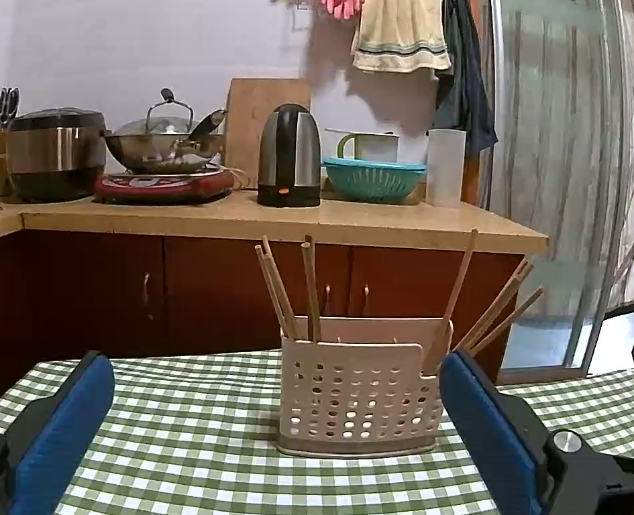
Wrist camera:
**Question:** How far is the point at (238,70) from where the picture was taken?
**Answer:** Approx. 47.5 in.

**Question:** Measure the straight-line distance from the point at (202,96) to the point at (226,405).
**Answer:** Approx. 41.0 in.

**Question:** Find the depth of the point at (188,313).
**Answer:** Approx. 31.7 in.

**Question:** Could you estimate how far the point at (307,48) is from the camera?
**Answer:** Approx. 47.0 in.

